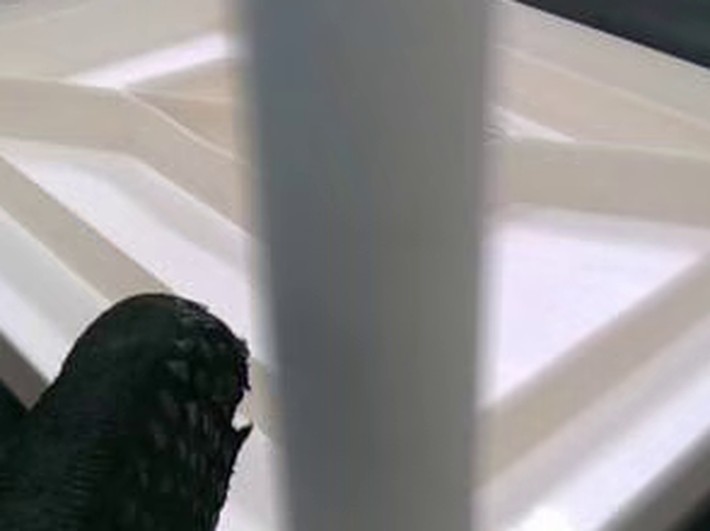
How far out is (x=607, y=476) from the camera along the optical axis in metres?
0.267

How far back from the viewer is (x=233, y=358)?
9.7cm

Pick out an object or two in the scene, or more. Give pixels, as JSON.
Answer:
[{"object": "leg", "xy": [365, 223]}]

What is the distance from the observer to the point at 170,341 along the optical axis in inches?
3.49

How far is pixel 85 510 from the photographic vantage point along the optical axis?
0.226 feet
